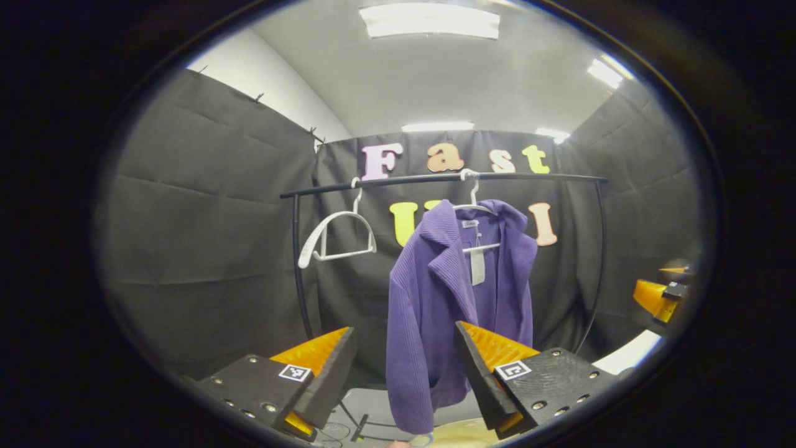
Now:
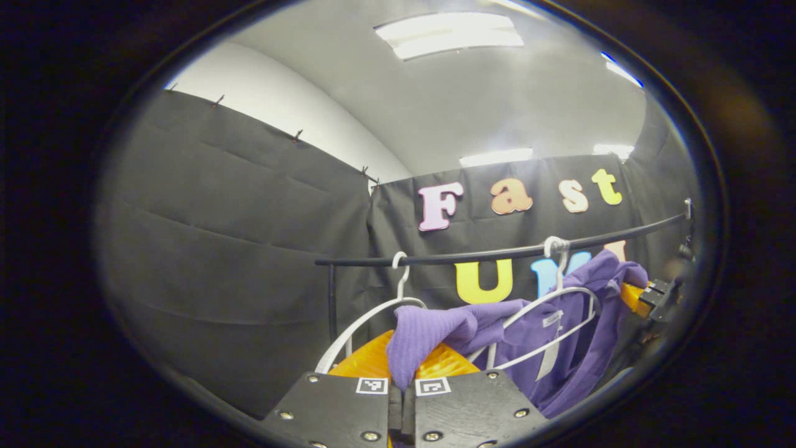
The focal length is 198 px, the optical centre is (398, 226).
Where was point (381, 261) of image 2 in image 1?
[340, 186]
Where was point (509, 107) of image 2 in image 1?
[460, 84]
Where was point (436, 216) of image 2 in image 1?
[377, 170]
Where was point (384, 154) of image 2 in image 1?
[330, 119]
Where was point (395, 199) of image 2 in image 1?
[339, 156]
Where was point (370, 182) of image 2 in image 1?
[317, 141]
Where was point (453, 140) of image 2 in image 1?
[398, 108]
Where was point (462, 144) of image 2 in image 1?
[407, 113]
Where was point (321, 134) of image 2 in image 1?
[278, 98]
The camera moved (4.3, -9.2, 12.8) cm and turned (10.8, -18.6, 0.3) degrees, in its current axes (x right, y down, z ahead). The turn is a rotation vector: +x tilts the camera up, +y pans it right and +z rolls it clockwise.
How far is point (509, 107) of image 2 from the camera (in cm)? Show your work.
Same point in image 1: (460, 84)
Lens distortion: too large to triangulate
Depth by eye ≈ 162.5 cm
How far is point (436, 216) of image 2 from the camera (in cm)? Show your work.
Same point in image 1: (377, 170)
Lens distortion: too large to triangulate
Depth by eye ≈ 115.1 cm
